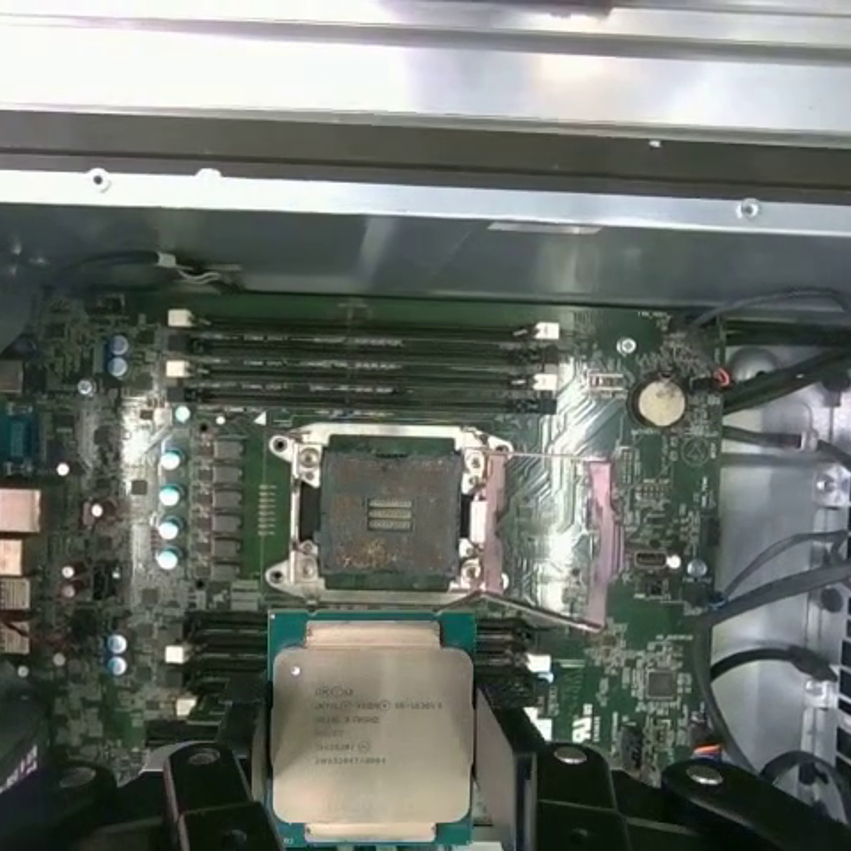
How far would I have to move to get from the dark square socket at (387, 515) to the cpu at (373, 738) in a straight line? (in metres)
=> 0.16
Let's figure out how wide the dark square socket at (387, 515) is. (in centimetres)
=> 6
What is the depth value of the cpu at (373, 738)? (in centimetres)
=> 15
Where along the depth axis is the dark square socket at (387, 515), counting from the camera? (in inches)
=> 12
